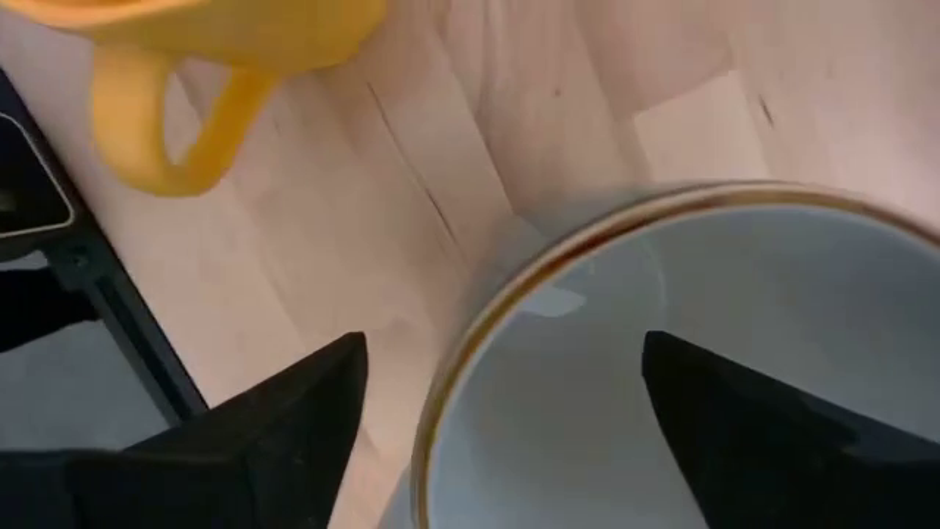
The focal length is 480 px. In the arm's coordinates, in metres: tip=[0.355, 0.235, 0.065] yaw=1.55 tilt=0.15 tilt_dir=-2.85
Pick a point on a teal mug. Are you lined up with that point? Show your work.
Teal mug: at (588, 397)
Where the gripper would land: (503, 276)
Offset right in the image ≈ 0.034 m
Offset up in the image ≈ -0.045 m
Image right, in the arm's axes = (cos(yaw), sin(yaw)) = (cos(1.55), sin(1.55)) = (0.021, 1.000)
Image up, in the arm's axes = (-sin(yaw), cos(yaw)) = (-1.000, 0.021)
Move = offset right × image right + offset up × image up = 0.034 × (0.021, 1.000) + (-0.045) × (-1.000, 0.021) = (0.046, 0.033) m
Target = tip + move = (0.355, 0.235) + (0.046, 0.033) = (0.401, 0.268) m
Length of the move = √(0.046² + 0.033²) = 0.057 m
Lined up (within 0.02 m)? 0.057 ≥ 0.02, so no
